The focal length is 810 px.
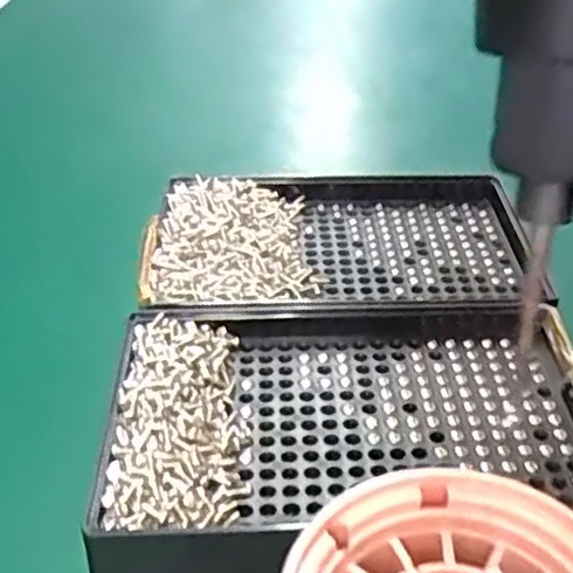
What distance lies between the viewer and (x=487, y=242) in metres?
0.309

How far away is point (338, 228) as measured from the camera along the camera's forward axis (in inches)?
12.52

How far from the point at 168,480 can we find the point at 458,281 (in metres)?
0.134

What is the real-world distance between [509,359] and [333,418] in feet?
0.205

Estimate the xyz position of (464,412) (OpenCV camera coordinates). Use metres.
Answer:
(0.052, 0.036, 0.234)

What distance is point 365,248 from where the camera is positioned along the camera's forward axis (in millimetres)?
305

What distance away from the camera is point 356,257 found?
30.0 cm

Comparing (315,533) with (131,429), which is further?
(131,429)

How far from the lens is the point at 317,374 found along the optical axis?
248 mm

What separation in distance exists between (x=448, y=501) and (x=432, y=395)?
8.3 centimetres

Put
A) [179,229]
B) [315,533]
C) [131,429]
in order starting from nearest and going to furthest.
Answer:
[315,533] < [131,429] < [179,229]

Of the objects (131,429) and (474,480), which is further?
(131,429)

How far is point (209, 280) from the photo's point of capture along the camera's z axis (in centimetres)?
27.1

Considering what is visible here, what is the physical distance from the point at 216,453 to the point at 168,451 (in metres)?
0.013

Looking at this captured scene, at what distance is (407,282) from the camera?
28.7 centimetres

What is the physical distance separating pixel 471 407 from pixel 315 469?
0.052 meters

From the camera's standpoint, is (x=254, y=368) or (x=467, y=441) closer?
(x=467, y=441)

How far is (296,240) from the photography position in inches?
12.02

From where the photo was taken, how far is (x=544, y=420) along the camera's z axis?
9.12 inches

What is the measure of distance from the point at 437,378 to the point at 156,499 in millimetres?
95

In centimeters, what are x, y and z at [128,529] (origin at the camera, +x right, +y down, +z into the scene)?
(-3.8, 5.8, 19.2)

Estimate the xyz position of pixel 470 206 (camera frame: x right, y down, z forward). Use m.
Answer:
(0.075, -0.033, 0.332)

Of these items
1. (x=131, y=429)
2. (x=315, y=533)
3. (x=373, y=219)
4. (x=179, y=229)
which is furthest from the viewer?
(x=373, y=219)
